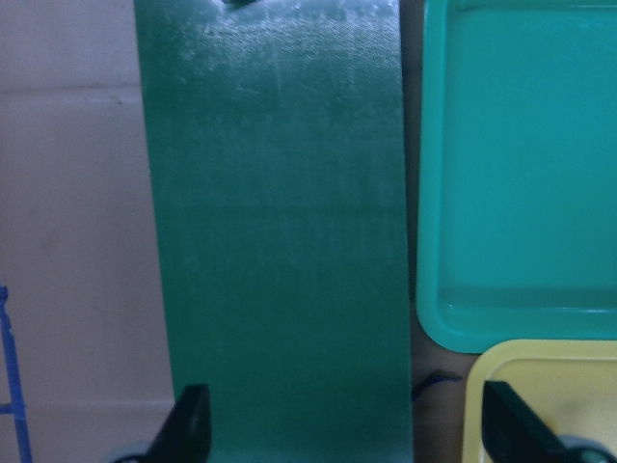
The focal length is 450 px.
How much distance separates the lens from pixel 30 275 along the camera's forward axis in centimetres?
34.8

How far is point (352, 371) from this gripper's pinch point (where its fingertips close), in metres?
0.12

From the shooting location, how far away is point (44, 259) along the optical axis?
34.6cm

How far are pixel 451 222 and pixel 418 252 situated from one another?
4.1 centimetres

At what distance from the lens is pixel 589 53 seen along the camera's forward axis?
0.31 metres

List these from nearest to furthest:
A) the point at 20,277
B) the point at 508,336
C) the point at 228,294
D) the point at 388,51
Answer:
the point at 388,51 → the point at 228,294 → the point at 508,336 → the point at 20,277

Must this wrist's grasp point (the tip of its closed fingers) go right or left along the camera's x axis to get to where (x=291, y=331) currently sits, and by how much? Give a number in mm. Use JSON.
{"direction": "left", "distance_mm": 25}

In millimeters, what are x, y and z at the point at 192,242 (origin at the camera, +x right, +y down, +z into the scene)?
(-73, 8, 267)

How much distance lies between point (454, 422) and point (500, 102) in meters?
0.25

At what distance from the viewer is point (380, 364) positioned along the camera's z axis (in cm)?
27.5

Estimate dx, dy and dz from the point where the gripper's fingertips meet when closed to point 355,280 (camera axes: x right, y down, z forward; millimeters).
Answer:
(14, -29, 109)

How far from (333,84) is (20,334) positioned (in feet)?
1.03

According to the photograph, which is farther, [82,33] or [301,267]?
[82,33]

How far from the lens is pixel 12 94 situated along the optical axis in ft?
1.08

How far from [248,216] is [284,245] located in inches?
1.09

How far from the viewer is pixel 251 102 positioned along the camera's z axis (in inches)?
9.99

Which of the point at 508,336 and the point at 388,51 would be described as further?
the point at 508,336

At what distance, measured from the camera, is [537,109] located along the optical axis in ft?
1.04

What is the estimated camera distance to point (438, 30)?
286 millimetres

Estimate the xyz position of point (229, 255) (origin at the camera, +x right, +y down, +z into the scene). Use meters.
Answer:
(-0.051, 0.016, 0.268)

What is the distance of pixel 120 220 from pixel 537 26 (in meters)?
0.33

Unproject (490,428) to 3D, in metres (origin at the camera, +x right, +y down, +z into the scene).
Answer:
(0.055, 0.063, 0.139)

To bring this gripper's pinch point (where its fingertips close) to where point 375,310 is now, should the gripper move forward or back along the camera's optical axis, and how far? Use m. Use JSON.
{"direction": "forward", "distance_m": 0.111}

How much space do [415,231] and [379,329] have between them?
87 mm

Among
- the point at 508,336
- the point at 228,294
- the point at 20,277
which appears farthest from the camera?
the point at 20,277

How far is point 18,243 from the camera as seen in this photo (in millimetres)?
345
